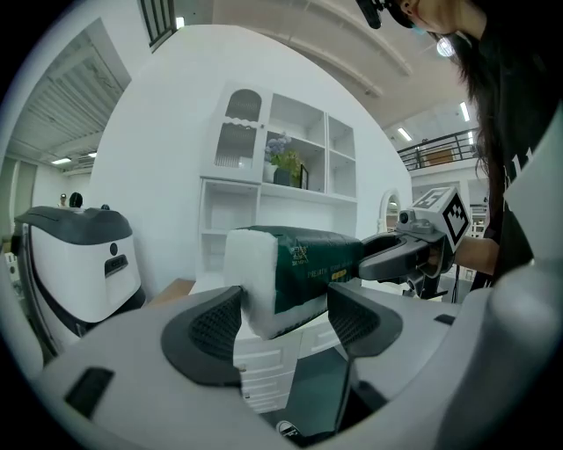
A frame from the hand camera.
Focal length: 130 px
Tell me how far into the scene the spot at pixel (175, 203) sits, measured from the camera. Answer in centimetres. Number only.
72.8
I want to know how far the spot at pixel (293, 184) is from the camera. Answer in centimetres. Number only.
85.4
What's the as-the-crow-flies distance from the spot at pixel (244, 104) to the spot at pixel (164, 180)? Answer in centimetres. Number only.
70.7
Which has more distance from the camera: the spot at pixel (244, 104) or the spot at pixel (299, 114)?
spot at pixel (299, 114)
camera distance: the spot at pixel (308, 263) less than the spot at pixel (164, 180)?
Yes
